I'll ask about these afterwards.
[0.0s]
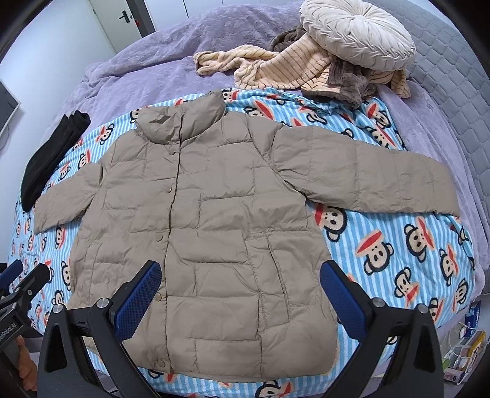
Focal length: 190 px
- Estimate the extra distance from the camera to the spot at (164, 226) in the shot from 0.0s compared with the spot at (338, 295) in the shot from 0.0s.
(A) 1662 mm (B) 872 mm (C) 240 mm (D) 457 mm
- C
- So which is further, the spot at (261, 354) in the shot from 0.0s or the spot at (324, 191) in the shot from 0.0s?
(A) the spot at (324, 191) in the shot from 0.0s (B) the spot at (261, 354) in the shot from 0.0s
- A
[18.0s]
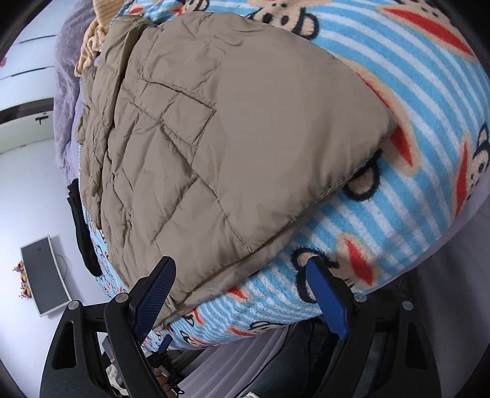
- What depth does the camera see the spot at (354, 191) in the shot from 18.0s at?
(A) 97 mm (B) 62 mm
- A
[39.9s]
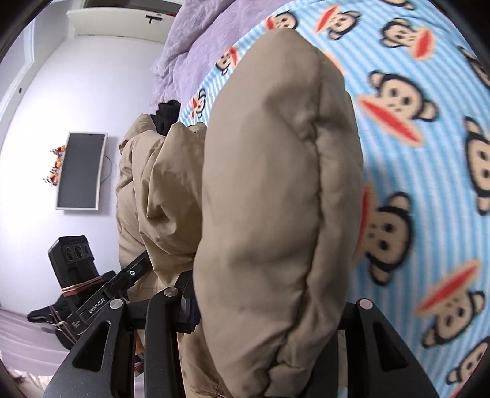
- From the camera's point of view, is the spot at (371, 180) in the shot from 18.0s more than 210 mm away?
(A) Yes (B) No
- B
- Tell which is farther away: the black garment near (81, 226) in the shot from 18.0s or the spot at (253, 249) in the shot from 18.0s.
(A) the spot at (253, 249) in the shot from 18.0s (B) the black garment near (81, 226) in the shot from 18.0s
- B
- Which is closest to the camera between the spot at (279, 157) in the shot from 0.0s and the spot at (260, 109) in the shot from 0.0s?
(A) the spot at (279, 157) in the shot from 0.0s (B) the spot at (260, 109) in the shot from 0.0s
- A
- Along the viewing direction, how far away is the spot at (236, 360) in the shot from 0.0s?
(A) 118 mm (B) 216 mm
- B
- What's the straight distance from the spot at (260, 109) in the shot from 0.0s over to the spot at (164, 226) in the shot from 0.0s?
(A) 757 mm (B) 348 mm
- B
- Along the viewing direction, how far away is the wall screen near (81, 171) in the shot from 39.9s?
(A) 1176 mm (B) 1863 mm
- A
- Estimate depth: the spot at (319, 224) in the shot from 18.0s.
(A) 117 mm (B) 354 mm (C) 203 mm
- A
